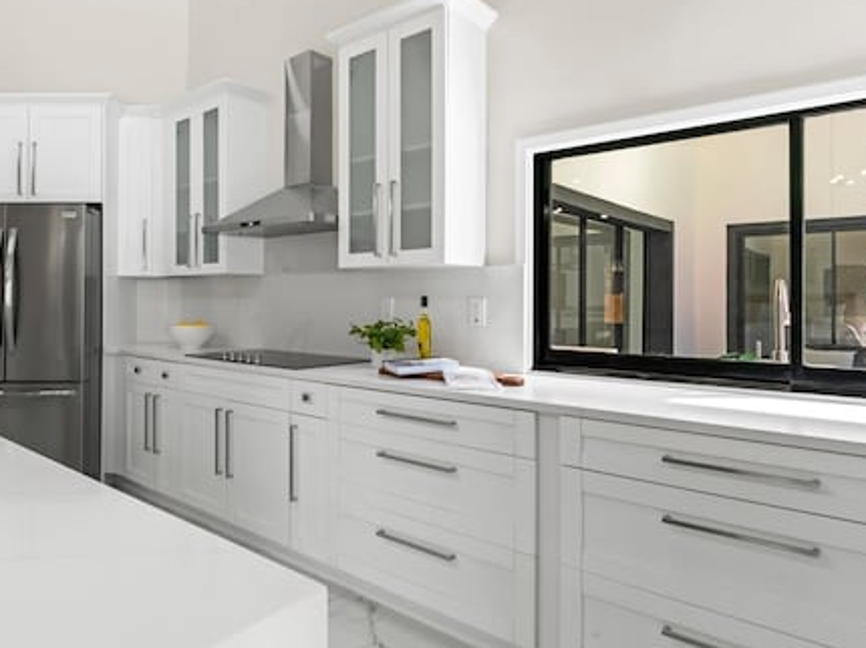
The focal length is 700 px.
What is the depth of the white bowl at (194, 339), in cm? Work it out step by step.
Endpoints: (170, 332), (213, 332)
Physical size ~ 24.4 cm
Apparent size = 213 - 170 = 43 px
Depth = focal length * physical size / apparent size = 700 * 24.4 / 43 = 397.2 cm
